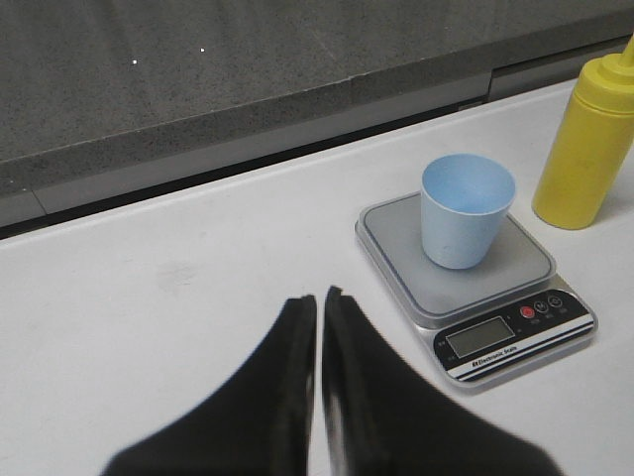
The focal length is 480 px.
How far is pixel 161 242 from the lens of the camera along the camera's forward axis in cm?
52.8

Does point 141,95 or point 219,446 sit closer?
point 219,446

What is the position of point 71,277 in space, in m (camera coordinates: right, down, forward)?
(-0.250, 0.062, 0.499)

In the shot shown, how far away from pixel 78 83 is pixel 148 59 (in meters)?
0.091

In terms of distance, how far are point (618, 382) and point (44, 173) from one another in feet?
1.865

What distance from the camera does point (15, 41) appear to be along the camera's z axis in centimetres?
69.2

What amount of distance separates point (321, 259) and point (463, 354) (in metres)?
0.170

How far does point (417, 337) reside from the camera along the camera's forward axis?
16.84 inches

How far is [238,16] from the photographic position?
71.5 cm

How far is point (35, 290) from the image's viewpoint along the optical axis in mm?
487

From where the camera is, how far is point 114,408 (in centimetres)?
39.8

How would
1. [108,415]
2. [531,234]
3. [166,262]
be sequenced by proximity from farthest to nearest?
[166,262], [531,234], [108,415]

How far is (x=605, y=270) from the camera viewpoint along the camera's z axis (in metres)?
0.474

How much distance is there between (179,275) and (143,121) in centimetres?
17.1

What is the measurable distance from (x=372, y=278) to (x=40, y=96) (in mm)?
440

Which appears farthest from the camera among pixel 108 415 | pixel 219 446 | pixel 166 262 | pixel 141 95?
pixel 141 95

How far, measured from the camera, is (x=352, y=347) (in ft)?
0.294

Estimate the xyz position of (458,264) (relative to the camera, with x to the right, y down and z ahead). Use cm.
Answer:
(12.3, 4.2, 42.7)

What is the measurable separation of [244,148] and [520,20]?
0.407 metres

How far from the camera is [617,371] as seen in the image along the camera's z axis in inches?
15.78

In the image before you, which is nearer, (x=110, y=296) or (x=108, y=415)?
(x=108, y=415)

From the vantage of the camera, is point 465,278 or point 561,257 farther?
point 561,257

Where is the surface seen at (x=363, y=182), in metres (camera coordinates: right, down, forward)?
(0.054, -0.040, 0.584)
